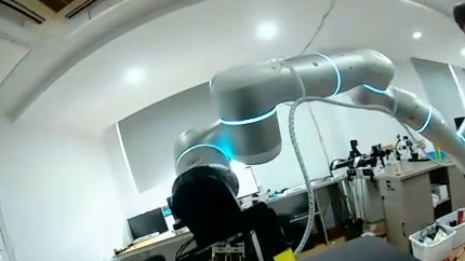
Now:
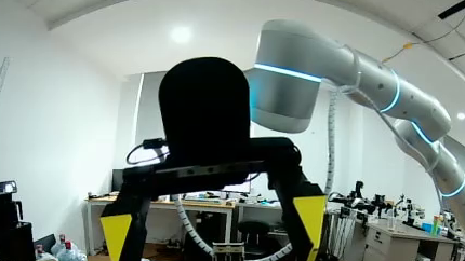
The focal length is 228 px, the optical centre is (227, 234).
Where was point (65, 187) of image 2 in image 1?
[90, 254]
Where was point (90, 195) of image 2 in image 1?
[116, 251]
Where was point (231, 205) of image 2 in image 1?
hidden
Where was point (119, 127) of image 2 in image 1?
[116, 178]
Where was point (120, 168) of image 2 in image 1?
[133, 218]
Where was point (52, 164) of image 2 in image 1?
[70, 237]
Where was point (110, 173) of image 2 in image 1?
[126, 223]
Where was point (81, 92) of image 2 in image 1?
[68, 163]
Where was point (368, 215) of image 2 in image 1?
[372, 168]
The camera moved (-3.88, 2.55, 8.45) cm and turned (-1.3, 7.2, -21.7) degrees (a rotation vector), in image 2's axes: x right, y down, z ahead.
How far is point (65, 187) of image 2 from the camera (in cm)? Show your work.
In image 1: (90, 254)
Lens distortion: too large to triangulate
Estimated depth ≈ 198.2 cm
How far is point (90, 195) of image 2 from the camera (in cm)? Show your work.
In image 1: (116, 251)
Lens distortion: too large to triangulate
Estimated depth ≈ 242.3 cm
